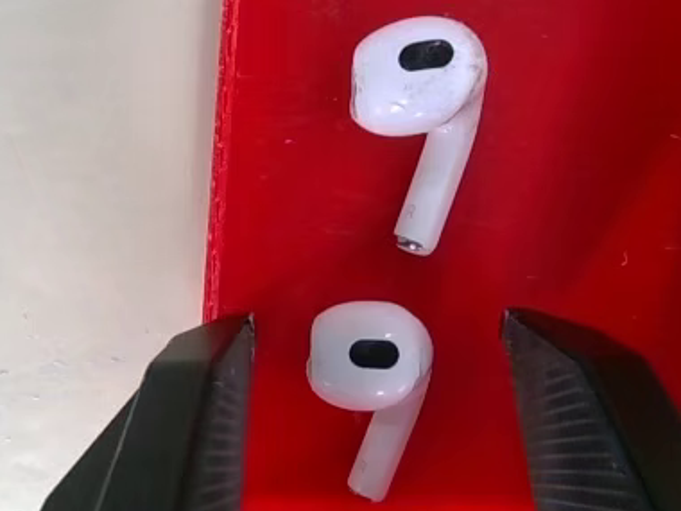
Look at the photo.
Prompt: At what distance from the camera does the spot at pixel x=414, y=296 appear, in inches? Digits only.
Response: 4.6

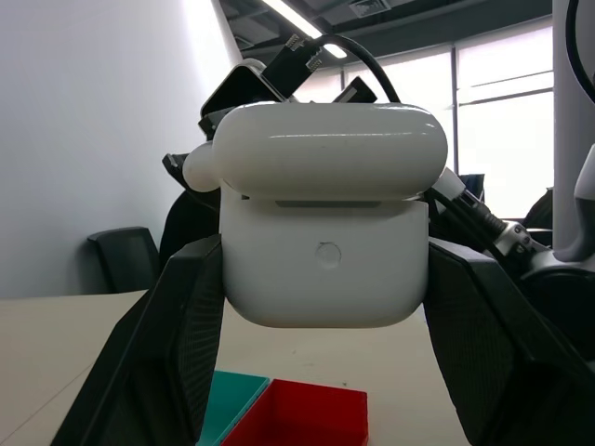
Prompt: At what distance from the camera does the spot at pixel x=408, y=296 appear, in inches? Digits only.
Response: 3.4

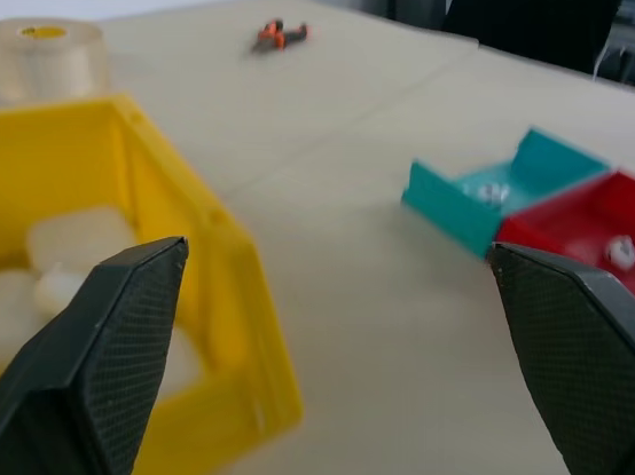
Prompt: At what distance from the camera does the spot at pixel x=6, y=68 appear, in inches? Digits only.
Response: 16.5

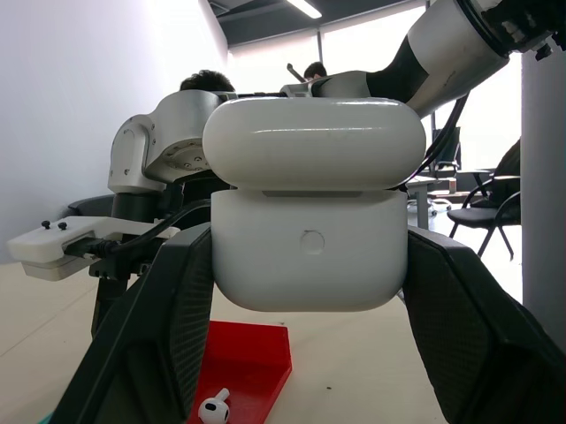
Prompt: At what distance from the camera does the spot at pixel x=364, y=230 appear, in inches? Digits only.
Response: 3.3

